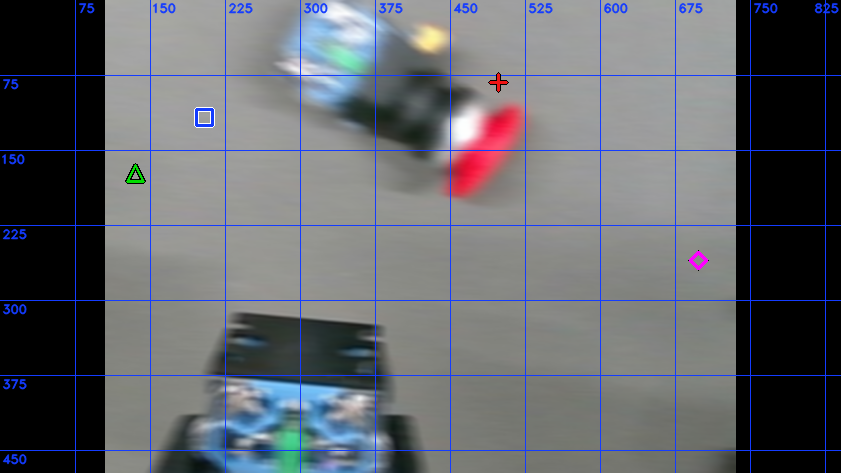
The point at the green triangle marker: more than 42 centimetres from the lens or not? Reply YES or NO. NO
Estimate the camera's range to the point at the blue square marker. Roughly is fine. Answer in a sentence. I'd say 25 centimetres.
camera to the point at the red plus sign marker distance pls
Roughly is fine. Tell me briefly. About 26 centimetres from the camera.
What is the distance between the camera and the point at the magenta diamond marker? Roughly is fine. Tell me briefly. Looks like 28 centimetres.
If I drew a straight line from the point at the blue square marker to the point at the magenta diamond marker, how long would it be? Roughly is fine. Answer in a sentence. It's about 19 centimetres.
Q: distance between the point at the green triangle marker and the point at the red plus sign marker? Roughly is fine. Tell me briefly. Just about 14 centimetres.
